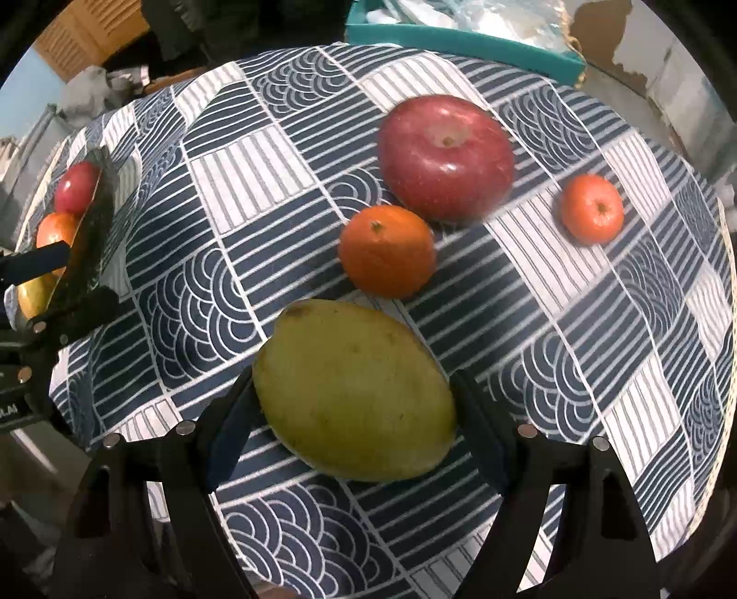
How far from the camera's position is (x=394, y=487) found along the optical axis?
4.63 inches

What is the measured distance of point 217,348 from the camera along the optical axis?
0.149 metres

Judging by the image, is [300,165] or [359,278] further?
[300,165]

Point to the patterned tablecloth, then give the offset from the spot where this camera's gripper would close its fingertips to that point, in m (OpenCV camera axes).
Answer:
[286, 194], offset (-0.046, -0.103, 0.041)

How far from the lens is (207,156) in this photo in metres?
0.171

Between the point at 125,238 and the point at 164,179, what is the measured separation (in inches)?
2.28

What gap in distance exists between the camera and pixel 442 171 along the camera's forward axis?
11.1 cm

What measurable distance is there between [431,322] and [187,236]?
16.2cm

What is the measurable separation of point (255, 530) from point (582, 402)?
0.645ft

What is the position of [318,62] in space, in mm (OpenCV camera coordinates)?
(-33, -207, 185)

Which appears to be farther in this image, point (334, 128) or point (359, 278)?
point (334, 128)

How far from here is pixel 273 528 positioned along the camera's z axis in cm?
10.6

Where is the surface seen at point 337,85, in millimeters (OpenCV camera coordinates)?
(-15, -172, 183)

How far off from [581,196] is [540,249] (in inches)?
1.74

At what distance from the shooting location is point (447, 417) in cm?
9.1

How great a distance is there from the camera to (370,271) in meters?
0.124

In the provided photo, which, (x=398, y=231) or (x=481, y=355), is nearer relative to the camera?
(x=398, y=231)

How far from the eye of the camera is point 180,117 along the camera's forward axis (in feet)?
0.673
